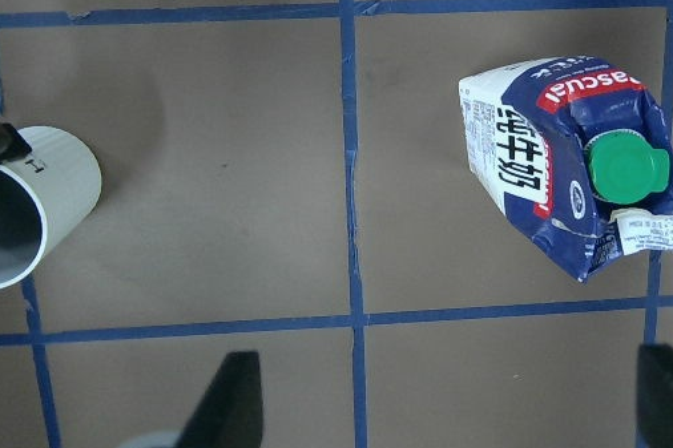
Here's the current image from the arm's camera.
Question: In order to align with the cup located at (40, 194), should the arm translate left or right?
Answer: Left.

Question: Tell me how much farther the gripper must advance to line up with the cup located at (40, 194).
Answer: 19.6 cm.

Question: I'm the arm. In my wrist camera, how far is the cup located at (40, 194) above or below where I'm pointing?
Answer: Up by 0.8 cm.

